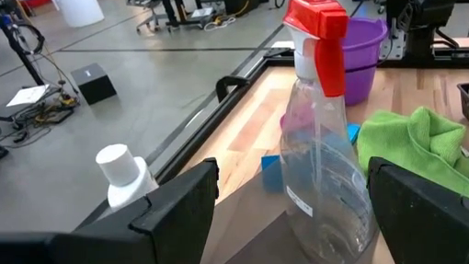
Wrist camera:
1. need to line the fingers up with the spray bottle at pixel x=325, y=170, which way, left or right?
right
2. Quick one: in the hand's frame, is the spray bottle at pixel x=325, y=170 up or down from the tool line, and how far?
down: 6.9 cm
